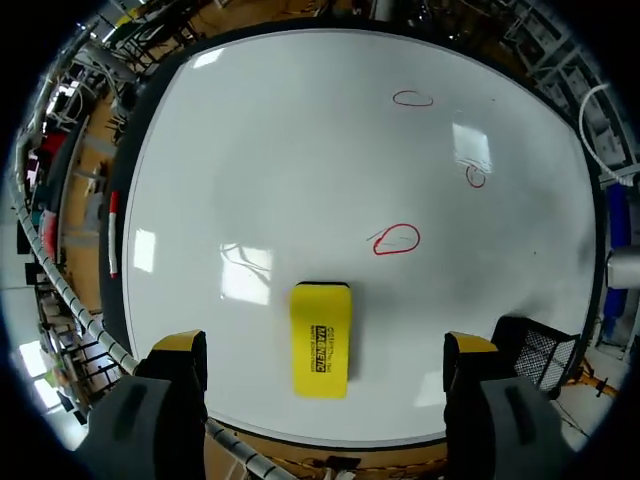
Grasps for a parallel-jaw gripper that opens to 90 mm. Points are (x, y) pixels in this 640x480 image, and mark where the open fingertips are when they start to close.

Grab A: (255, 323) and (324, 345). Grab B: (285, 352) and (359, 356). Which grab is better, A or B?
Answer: B

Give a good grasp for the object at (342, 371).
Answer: [[285, 337], [360, 339]]

